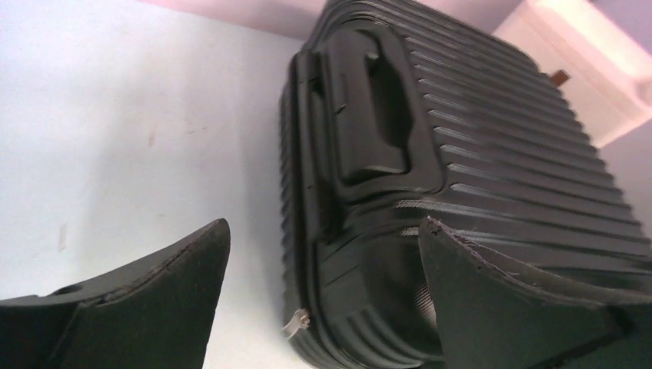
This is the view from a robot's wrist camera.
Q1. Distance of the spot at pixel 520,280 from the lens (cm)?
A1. Close to 7.8 cm.

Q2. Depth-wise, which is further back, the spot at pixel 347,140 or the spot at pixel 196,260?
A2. That would be the spot at pixel 347,140.

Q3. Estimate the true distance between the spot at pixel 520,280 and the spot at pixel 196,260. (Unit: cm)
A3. Close to 9.6 cm.

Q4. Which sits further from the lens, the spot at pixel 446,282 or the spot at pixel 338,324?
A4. My answer is the spot at pixel 338,324.

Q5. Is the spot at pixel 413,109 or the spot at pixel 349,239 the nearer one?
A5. The closer one is the spot at pixel 349,239.

